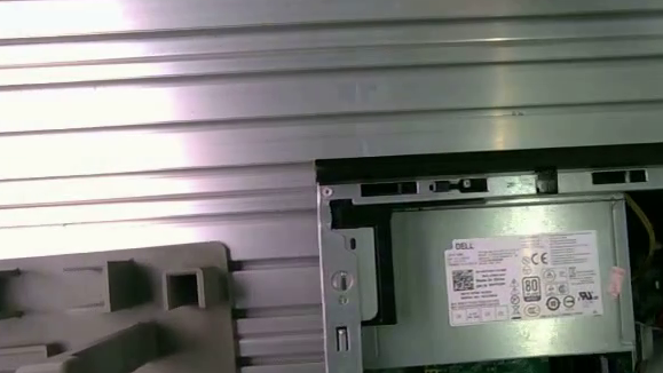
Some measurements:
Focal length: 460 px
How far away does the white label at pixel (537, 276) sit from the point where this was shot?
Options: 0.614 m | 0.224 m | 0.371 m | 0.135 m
0.224 m
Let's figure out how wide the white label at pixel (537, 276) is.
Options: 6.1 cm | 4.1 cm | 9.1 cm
4.1 cm
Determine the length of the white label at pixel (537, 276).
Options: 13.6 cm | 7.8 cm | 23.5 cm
7.8 cm
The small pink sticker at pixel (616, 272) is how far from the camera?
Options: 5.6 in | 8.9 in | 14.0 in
8.9 in
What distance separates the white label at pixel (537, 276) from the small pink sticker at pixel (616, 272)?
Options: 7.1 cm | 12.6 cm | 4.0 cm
4.0 cm
